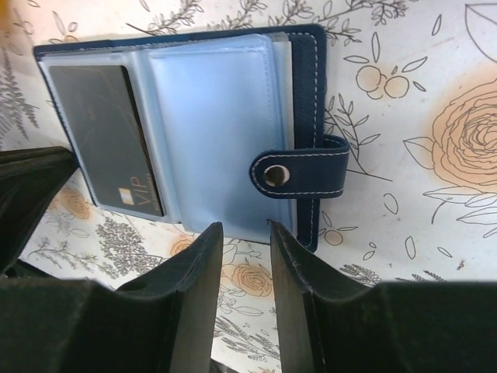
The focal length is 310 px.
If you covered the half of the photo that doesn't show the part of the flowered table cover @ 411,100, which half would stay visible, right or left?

right

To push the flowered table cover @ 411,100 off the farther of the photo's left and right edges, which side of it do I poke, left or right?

right

